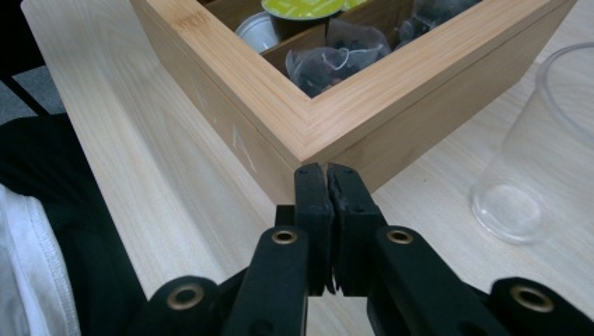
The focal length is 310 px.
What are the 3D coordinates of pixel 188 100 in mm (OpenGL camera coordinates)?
(-93, 58, -262)

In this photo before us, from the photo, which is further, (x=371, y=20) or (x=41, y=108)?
(x=41, y=108)

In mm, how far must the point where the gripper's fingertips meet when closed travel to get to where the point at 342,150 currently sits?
25

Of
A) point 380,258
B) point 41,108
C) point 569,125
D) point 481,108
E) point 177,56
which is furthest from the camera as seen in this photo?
point 41,108

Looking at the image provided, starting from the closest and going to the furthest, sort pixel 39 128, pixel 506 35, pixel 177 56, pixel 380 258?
pixel 380 258, pixel 506 35, pixel 177 56, pixel 39 128

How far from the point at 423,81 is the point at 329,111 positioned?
0.150 feet

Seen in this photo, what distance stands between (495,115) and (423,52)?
13.0 centimetres

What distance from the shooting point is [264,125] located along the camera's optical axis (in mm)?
127

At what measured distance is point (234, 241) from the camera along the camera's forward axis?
0.189m

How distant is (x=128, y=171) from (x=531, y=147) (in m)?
0.245

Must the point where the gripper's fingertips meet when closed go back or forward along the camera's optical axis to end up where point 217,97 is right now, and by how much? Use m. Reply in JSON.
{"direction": "forward", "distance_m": 0.056}

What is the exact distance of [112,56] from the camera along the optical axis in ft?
0.994

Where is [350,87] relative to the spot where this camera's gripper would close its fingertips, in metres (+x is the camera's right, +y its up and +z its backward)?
(0.015, 0.042, -0.023)

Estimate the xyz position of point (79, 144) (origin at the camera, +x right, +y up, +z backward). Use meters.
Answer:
(-0.218, 0.023, -0.303)

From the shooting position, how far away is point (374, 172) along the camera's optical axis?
17.7cm

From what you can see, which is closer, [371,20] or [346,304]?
[346,304]

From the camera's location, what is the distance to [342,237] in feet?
0.250

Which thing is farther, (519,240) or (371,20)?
(371,20)

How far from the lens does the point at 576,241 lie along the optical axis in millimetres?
179

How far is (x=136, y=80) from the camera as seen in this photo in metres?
0.280

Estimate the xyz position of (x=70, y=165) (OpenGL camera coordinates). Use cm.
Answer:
(-21.8, 0.2, -29.1)

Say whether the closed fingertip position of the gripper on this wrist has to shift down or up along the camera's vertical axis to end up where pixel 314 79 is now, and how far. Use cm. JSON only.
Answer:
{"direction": "up", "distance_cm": 5.6}

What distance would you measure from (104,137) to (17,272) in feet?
0.351

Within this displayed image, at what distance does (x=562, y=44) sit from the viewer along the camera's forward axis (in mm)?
278

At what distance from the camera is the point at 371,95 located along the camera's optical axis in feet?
0.432

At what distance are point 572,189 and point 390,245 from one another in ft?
0.367

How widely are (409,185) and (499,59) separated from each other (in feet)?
0.303
